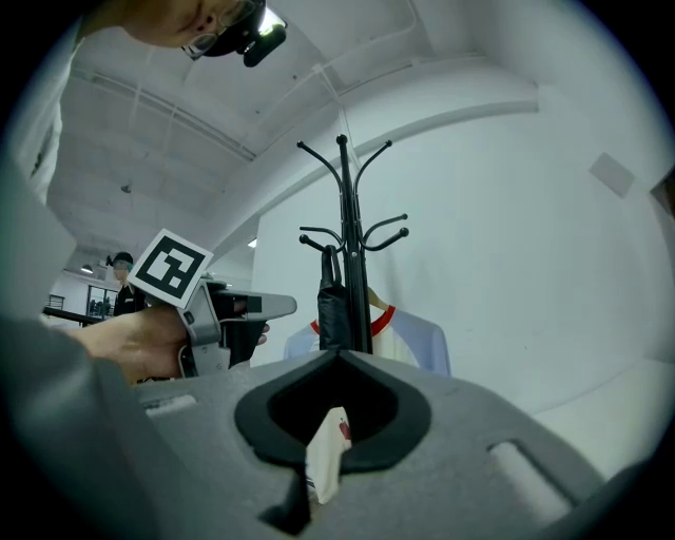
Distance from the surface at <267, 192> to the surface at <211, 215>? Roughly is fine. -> Around 262 cm, point to point.
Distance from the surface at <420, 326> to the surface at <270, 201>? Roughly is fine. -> Around 151 cm, point to point.
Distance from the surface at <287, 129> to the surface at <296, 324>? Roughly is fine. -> Around 242 cm, point to point.
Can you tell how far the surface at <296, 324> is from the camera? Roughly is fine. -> Its depth is about 86 cm.
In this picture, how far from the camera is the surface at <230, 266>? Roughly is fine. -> Approximately 373 cm.
